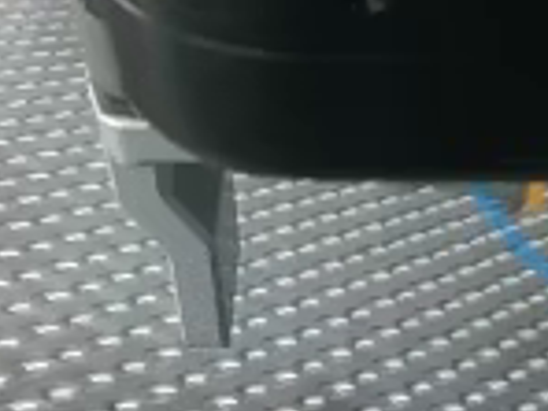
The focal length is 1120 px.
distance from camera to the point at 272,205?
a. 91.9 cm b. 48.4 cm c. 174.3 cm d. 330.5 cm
b
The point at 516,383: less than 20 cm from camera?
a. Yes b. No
b
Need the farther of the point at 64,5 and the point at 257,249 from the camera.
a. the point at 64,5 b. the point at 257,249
a
